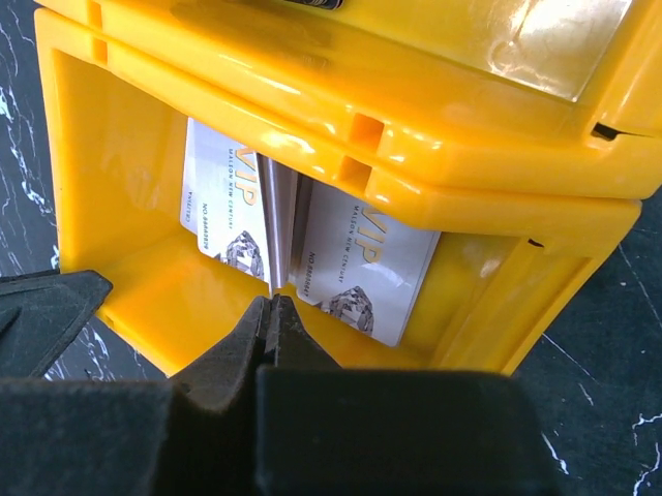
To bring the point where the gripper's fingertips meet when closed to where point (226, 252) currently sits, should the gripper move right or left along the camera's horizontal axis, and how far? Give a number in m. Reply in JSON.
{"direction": "left", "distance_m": 0.033}

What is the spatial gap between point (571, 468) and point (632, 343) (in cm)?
6.5

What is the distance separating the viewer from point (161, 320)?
0.646 feet

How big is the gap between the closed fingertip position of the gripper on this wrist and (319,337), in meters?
0.061

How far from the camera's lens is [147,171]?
0.195 meters

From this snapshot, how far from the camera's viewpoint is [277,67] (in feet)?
0.346

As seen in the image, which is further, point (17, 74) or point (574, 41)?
point (17, 74)

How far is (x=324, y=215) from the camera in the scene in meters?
0.188

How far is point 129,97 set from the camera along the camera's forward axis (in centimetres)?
16.8

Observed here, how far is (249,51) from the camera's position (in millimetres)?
109

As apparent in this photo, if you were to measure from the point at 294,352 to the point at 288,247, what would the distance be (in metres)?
0.093

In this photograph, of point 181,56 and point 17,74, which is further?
point 17,74

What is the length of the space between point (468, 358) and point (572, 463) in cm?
8.4

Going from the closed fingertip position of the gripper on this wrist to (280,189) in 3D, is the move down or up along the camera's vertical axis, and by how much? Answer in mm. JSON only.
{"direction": "up", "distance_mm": 40}

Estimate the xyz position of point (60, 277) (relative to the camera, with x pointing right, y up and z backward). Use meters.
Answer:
(-0.113, -0.012, -0.177)

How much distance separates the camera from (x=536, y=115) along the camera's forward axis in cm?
11.7

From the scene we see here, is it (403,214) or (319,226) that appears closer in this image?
(403,214)

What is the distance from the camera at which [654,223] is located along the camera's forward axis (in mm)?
143

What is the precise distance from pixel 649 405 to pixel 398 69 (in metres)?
0.144

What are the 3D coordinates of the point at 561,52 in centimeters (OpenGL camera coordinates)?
(6.6, 5.7, -13.5)

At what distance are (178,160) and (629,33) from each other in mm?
174

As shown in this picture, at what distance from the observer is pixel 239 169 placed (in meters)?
0.196

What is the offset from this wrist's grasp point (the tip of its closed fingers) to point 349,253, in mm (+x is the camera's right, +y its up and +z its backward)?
(27, 17, -42)

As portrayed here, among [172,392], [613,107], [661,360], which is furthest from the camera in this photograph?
[661,360]

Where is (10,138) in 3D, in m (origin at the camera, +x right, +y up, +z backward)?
(-0.251, 0.086, -0.330)

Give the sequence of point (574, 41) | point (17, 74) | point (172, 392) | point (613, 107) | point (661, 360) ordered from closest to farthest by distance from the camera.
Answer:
1. point (172, 392)
2. point (613, 107)
3. point (574, 41)
4. point (661, 360)
5. point (17, 74)

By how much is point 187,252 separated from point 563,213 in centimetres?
17.8
